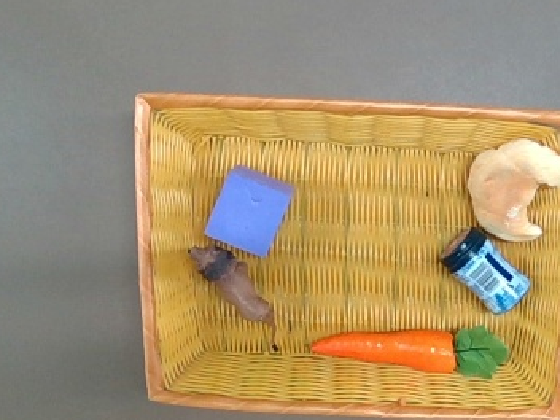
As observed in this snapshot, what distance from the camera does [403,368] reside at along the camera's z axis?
591mm

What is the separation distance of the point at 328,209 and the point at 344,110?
10.9 centimetres

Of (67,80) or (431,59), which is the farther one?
(67,80)

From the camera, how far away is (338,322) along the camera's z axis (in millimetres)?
612

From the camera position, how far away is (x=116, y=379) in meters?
0.65

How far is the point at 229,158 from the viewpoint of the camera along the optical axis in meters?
0.61

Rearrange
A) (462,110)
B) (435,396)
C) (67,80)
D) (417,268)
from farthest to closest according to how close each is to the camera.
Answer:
(67,80) > (417,268) > (435,396) > (462,110)

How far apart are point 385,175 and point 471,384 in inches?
8.63

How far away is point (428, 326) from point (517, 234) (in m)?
0.13

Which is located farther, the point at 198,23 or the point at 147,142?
the point at 198,23

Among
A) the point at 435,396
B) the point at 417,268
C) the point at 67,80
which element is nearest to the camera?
the point at 435,396

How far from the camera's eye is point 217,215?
55.9 centimetres

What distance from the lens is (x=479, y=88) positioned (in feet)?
1.91

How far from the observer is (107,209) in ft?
2.11

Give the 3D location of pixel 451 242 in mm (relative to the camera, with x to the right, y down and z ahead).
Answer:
(168, 32, 588)

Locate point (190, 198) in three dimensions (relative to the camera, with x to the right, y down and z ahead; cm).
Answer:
(-8.5, -1.1, 61.4)

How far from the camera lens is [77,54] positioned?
636mm

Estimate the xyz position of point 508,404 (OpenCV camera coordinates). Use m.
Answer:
(0.213, 0.183, 0.546)

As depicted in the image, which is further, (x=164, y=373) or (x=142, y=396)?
(x=142, y=396)

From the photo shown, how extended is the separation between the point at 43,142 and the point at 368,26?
338 mm

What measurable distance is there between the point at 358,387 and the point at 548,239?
0.23m

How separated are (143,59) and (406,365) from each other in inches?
15.45

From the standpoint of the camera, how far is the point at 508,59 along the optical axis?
1.887ft
